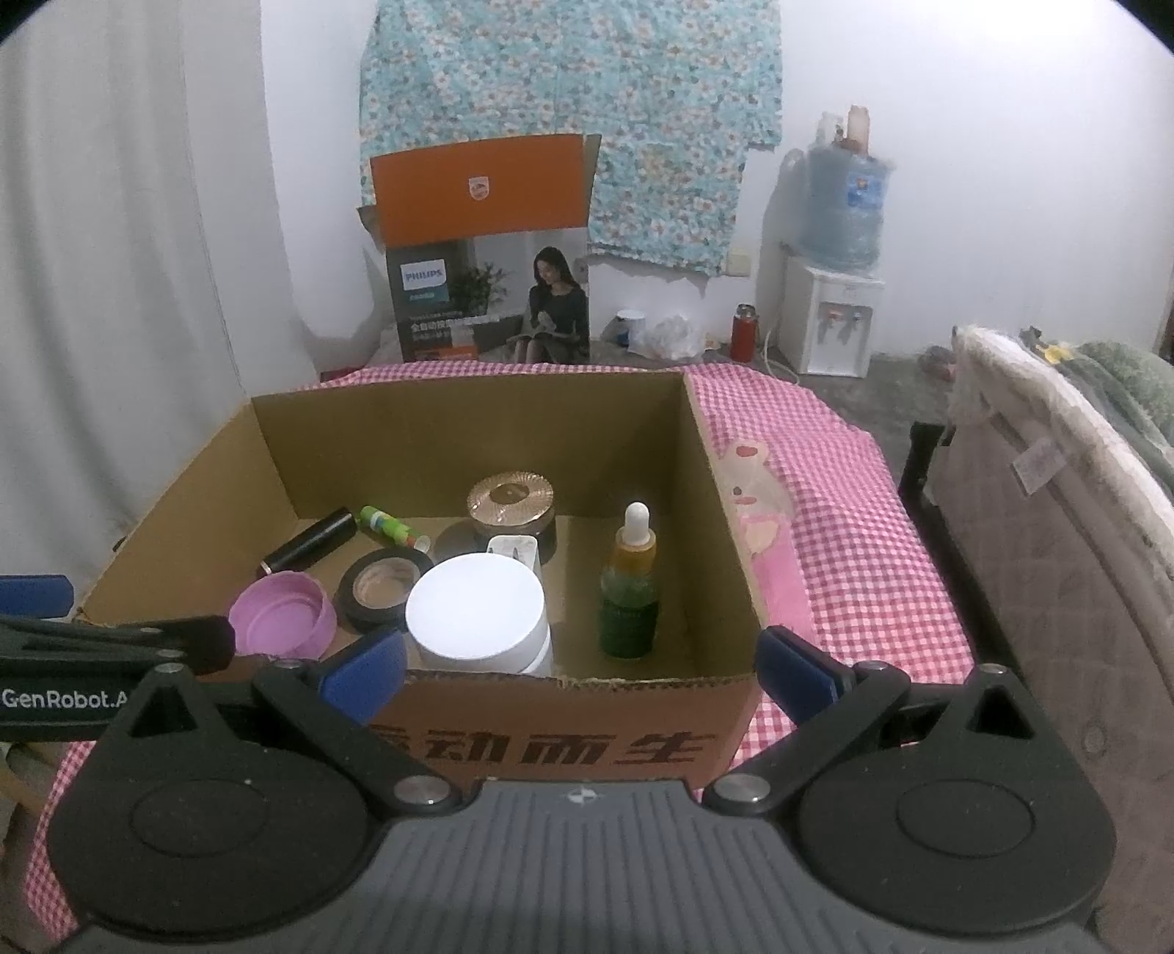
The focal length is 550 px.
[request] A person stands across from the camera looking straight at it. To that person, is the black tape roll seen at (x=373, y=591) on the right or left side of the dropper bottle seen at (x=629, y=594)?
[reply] Right
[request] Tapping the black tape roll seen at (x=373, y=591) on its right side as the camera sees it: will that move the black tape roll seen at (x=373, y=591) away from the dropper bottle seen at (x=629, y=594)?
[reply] Yes
